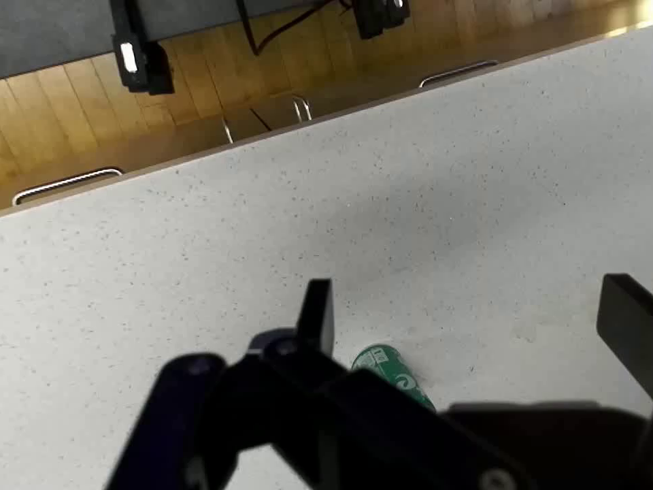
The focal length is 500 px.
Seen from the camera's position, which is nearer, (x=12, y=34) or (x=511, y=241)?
(x=12, y=34)

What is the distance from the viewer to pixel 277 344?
0.12 m

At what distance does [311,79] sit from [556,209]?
0.97m

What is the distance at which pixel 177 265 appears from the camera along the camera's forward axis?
0.44 metres

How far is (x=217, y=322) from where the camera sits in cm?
46.8

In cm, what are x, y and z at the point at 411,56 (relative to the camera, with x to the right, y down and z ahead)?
(24.1, -53.0, 137.7)

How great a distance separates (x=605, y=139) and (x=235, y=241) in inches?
15.35

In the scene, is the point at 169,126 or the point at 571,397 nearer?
the point at 571,397

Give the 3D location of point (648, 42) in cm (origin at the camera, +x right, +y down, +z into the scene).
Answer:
(32.4, -20.4, 47.1)

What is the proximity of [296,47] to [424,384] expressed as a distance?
3.401 feet

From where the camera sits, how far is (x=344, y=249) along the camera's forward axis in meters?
0.47

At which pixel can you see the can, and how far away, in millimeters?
(388,364), 476 millimeters

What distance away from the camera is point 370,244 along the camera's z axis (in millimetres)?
476

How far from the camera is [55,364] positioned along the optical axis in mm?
449

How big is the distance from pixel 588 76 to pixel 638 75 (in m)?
0.06

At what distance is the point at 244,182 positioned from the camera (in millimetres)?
433

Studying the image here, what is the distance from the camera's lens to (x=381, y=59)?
136.3cm

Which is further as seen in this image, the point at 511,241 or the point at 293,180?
the point at 511,241
